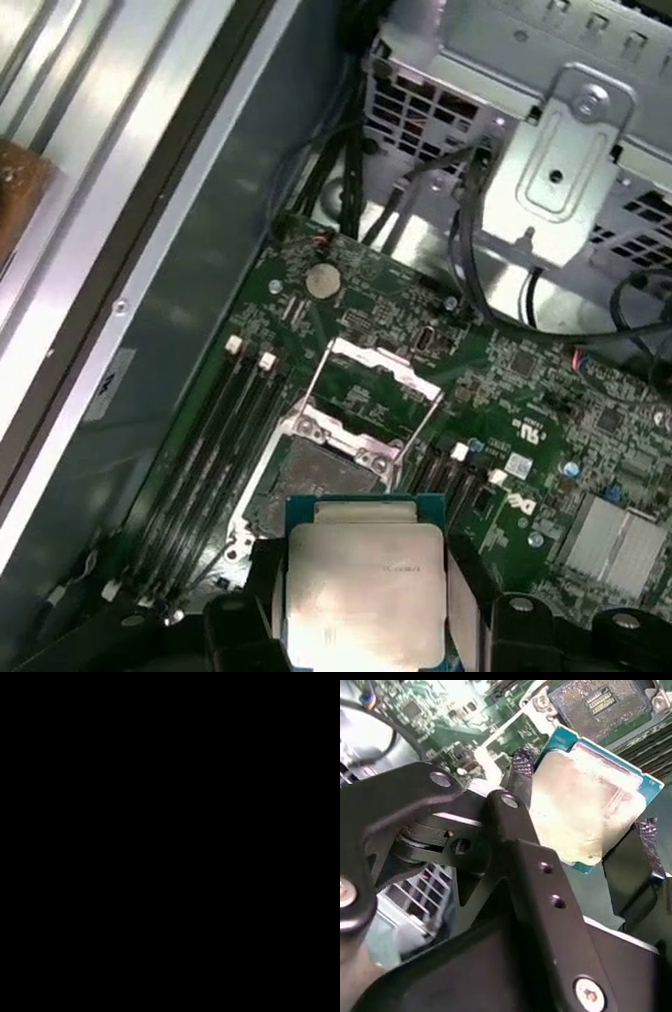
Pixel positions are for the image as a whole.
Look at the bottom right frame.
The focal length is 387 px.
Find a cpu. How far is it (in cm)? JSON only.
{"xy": [583, 803], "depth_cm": 14.1}
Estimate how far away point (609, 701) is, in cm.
27.8
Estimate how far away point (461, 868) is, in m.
0.11
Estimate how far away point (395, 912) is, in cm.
30.1
